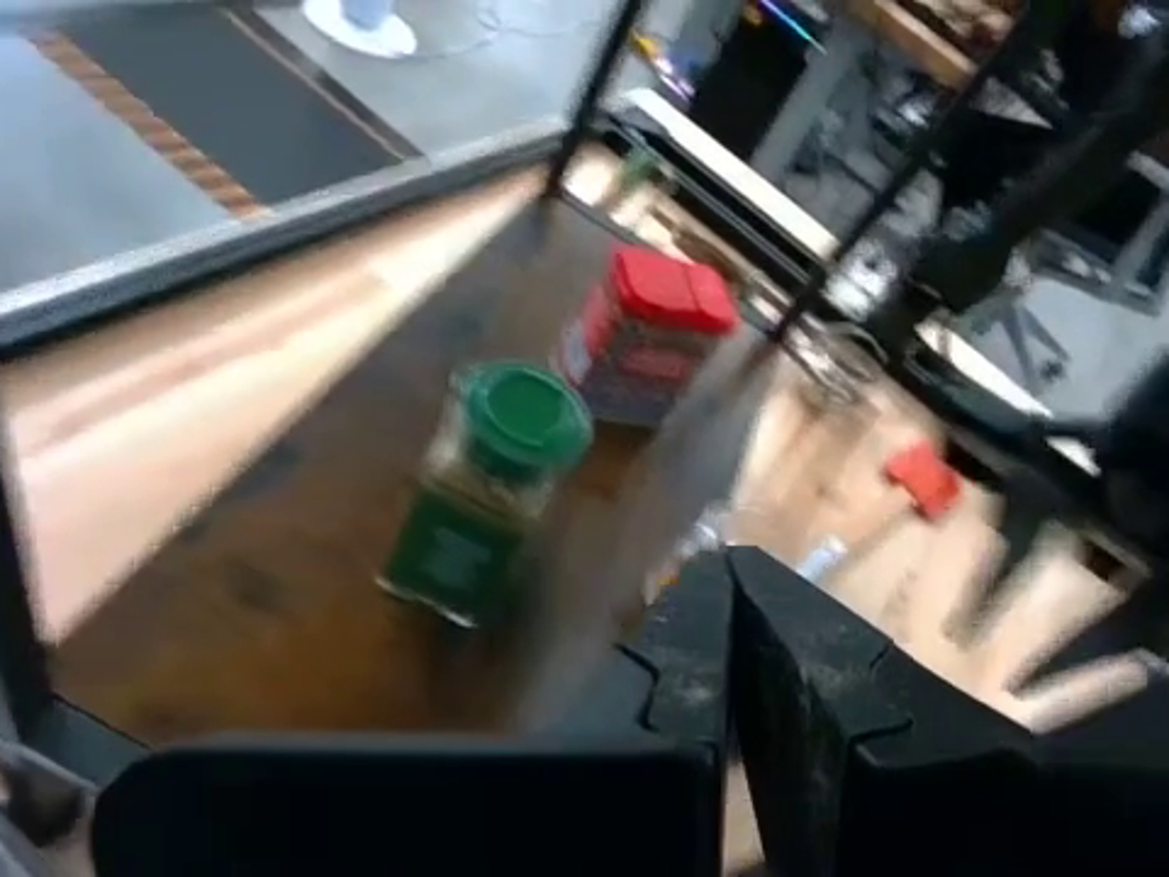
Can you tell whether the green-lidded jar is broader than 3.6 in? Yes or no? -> no
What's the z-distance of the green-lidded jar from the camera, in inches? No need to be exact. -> 10 in
